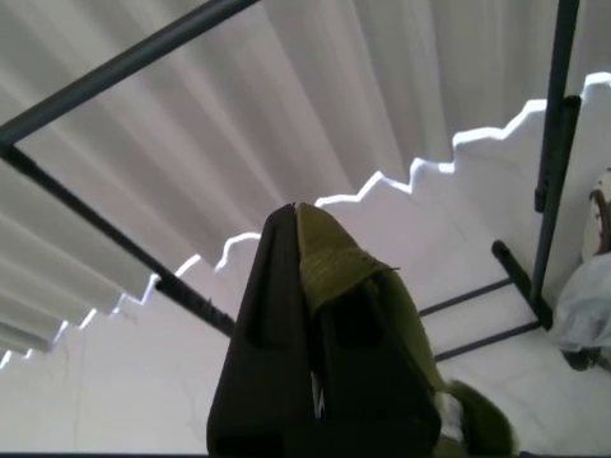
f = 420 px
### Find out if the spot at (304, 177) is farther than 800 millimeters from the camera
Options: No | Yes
Yes

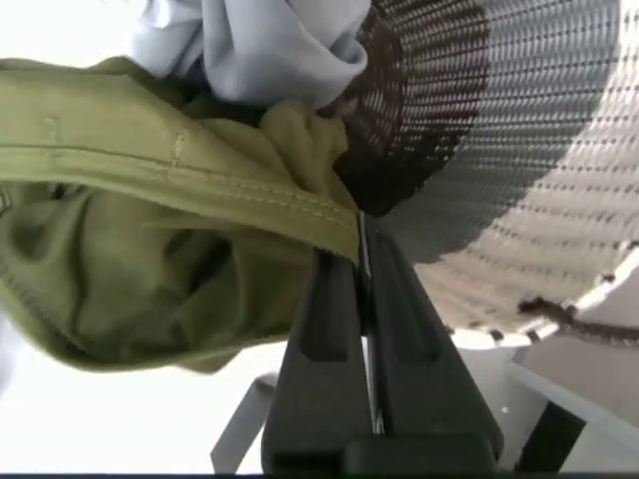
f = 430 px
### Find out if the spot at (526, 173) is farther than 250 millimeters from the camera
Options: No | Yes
Yes

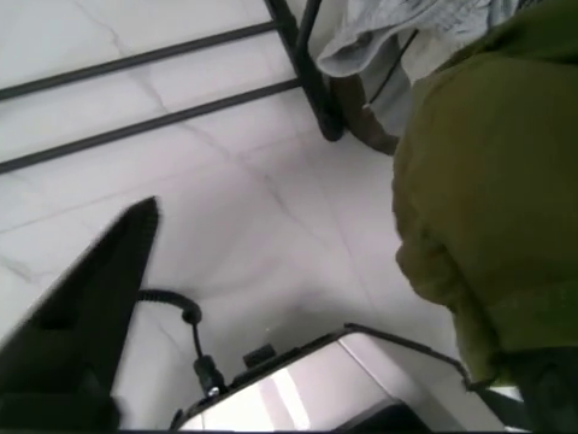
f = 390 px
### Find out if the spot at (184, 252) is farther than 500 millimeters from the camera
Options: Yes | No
Yes

